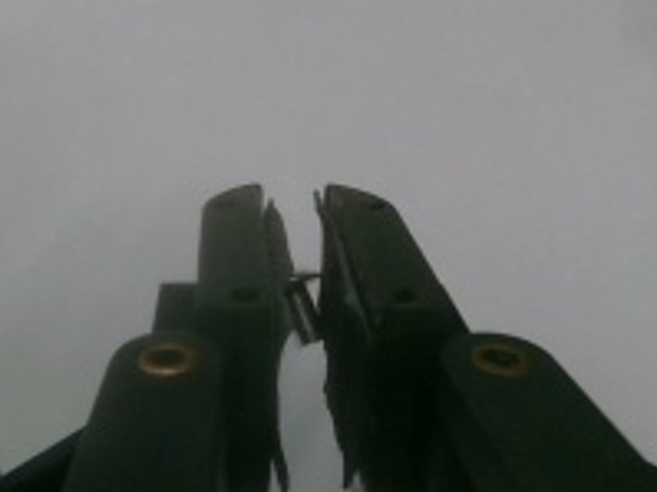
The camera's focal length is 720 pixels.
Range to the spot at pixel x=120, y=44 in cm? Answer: approx. 18 cm
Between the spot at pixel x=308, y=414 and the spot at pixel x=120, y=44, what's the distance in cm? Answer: approx. 10 cm
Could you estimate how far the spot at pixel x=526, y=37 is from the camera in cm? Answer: approx. 22 cm
